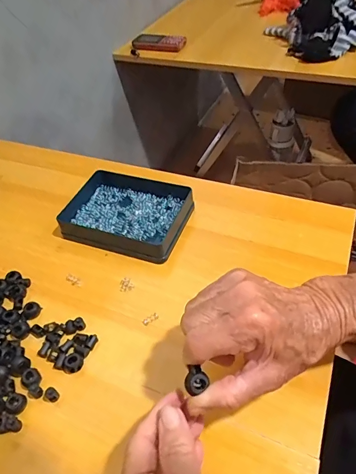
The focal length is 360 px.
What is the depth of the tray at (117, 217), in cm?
48.2
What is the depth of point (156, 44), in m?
0.879
